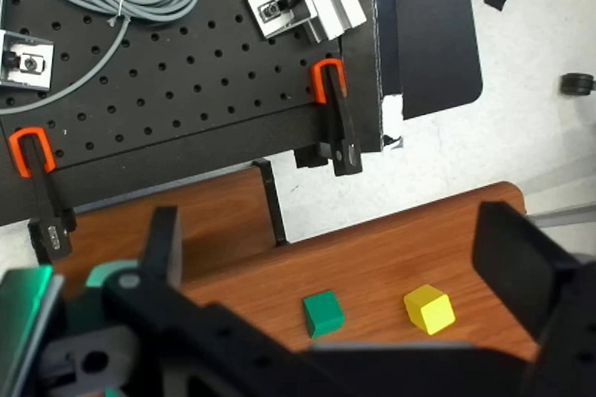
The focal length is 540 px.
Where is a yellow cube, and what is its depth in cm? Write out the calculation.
Position in the image: (430, 309)
Edge pixels: (410, 320), (449, 297)
Apparent size = √((449 − 410)² + (320 − 297)²) = 45 px
Physical size ≈ 4.2 cm
Depth = focal length × physical size / apparent size = 540 × 4.2 / 45 = 50.4 cm
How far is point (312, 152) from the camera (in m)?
0.51
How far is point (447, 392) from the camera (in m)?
0.09
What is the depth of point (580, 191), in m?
1.50
